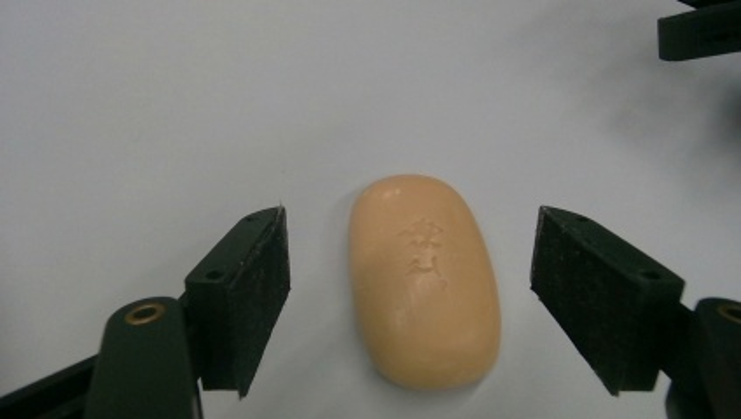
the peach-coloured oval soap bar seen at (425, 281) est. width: 5.8 centimetres.
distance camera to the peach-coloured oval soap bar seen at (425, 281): 14.2 centimetres.
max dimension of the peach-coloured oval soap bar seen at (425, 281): 8.8 centimetres.
